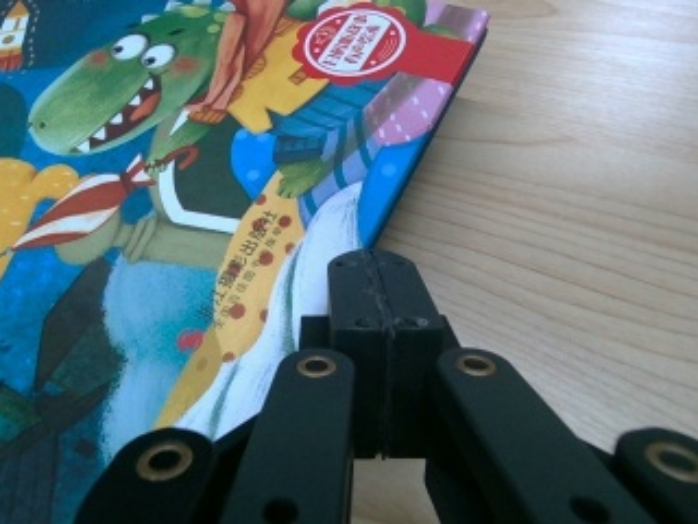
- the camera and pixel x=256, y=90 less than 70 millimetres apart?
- no
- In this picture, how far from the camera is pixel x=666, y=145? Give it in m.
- 0.15 metres
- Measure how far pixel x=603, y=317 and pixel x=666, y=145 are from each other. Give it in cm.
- 6 centimetres
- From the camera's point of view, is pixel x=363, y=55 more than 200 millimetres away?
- no
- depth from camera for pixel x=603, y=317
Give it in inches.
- 5 inches
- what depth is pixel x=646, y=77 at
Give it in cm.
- 16 centimetres
